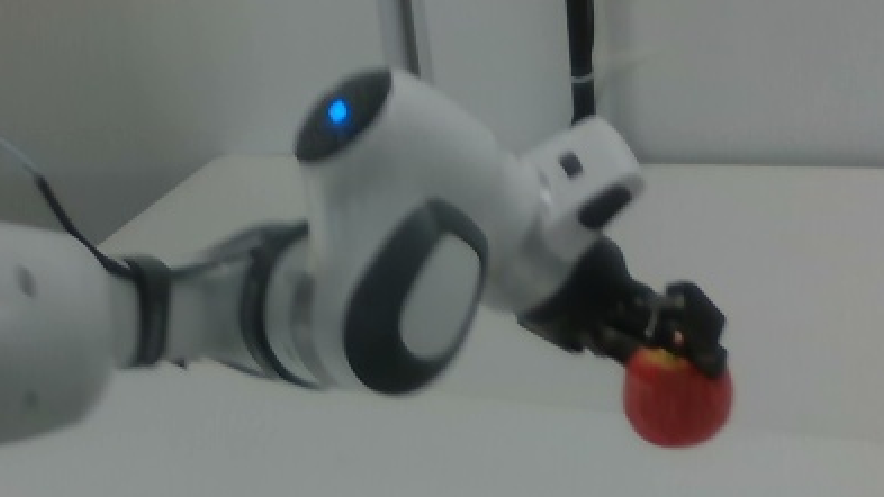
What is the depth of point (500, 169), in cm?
78.7
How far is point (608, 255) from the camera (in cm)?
86.0
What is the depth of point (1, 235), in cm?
61.8
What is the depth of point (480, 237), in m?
0.774
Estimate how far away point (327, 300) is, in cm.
75.2
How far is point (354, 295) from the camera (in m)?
0.741
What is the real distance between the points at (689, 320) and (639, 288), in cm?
3.8
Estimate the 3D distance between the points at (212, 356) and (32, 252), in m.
0.227
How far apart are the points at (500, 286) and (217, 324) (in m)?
0.173
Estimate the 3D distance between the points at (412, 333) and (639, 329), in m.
0.225
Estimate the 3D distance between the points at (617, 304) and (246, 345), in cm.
24.0
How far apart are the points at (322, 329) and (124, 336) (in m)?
0.112
